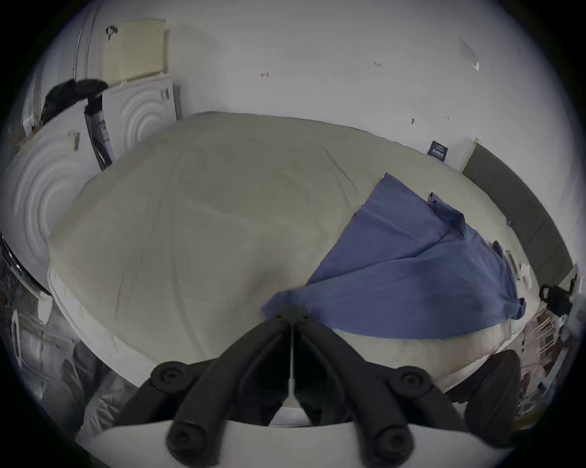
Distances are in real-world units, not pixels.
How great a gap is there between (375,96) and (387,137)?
287 mm

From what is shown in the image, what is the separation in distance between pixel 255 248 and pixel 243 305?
7.9 cm

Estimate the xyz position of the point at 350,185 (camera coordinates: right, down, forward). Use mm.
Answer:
(128, -111, 364)

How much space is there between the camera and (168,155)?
1.296 ft

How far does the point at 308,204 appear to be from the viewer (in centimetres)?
29.9

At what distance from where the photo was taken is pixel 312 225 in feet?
0.876

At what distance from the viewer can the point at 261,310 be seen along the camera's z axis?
177 millimetres

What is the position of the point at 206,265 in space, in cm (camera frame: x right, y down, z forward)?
(-11.1, 3.9, 20.1)

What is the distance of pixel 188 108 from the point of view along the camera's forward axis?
0.865m

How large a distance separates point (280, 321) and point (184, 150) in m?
0.550

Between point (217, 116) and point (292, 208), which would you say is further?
point (217, 116)

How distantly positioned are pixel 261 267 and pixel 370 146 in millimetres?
720

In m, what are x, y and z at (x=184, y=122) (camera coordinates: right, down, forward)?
(-0.569, -0.586, 0.661)

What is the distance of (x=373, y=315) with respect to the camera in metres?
0.179

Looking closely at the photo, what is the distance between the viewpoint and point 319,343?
0.228 feet

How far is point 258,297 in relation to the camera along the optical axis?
0.610ft

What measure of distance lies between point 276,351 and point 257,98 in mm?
1204

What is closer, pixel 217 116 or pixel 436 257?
pixel 436 257

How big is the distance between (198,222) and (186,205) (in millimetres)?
56

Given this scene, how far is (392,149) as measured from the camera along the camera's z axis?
2.338 ft

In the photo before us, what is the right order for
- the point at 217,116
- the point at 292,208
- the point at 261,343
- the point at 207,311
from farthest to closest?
the point at 217,116 > the point at 292,208 > the point at 207,311 > the point at 261,343

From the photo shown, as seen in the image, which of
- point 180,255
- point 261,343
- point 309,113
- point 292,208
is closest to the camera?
point 261,343

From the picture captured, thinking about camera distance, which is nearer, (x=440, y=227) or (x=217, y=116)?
(x=440, y=227)
